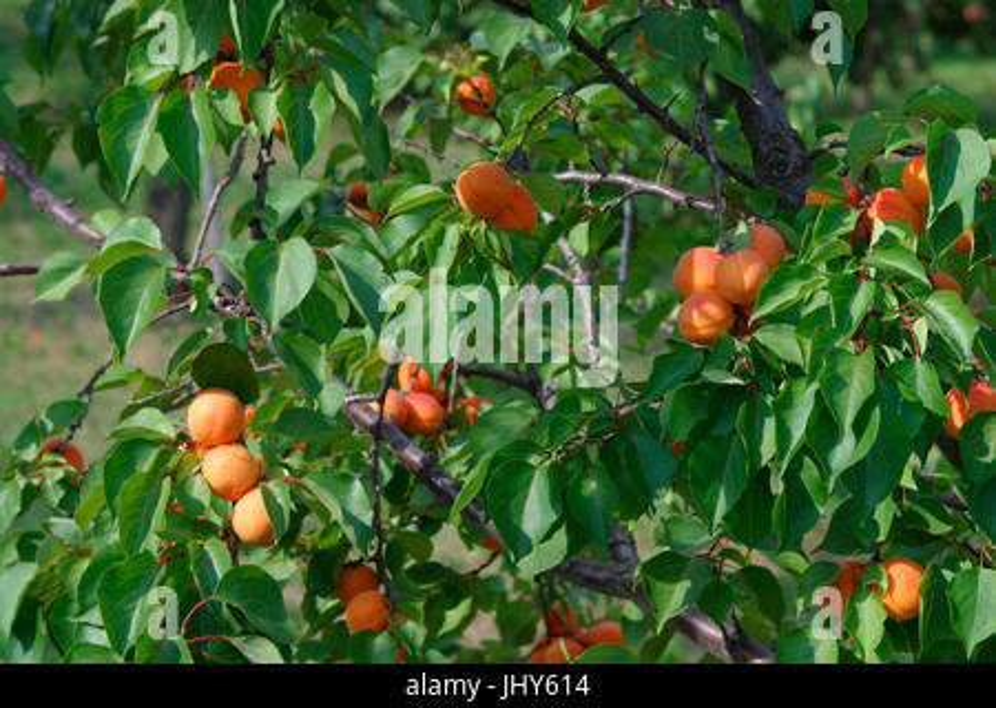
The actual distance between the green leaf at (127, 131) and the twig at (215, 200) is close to 0.1 meters.
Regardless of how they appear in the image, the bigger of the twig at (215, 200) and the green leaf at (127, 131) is the twig.
